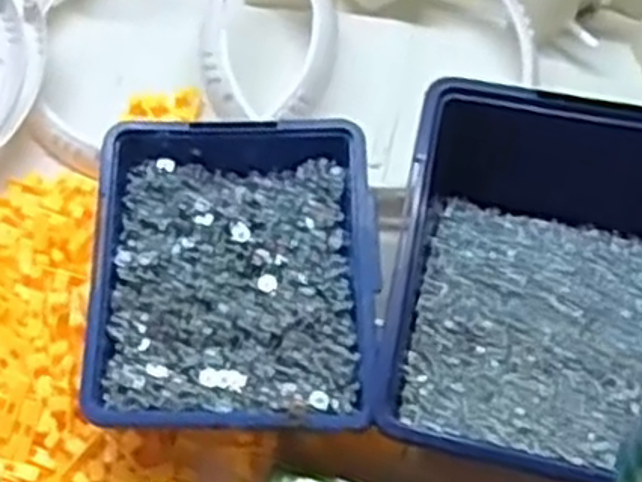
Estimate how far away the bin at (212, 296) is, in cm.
43.6
